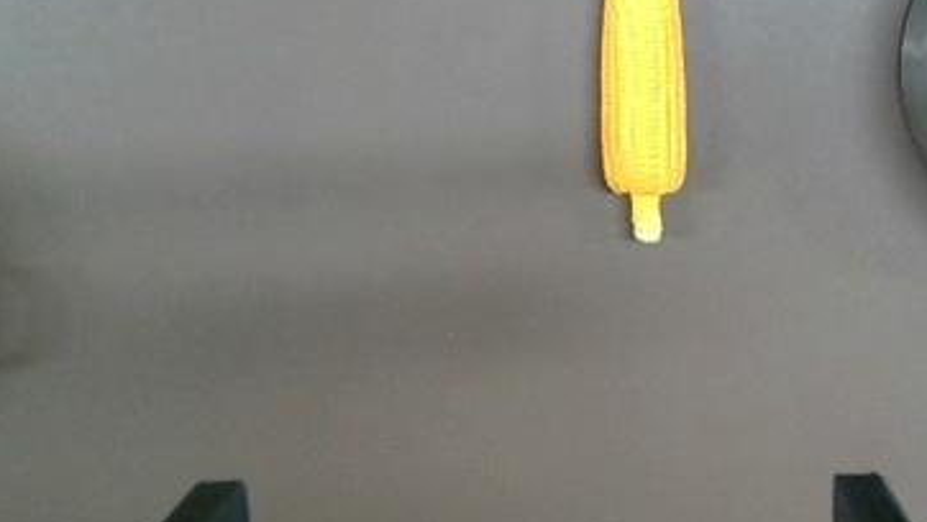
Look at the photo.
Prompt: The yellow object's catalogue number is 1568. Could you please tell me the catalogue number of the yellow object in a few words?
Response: Catalogue number 1568

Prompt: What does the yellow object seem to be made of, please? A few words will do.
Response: Probably moulded plastic

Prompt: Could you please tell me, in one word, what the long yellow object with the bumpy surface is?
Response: Corn

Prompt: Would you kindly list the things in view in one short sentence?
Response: There is a yellow corn cob, part of a dark rounded object at the right edge, and two dark gripper tips on a grey surface.

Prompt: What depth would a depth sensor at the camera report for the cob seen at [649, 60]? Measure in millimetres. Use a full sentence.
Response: The cob seen at [649, 60] lies at roughly 569 millimetres from the camera.

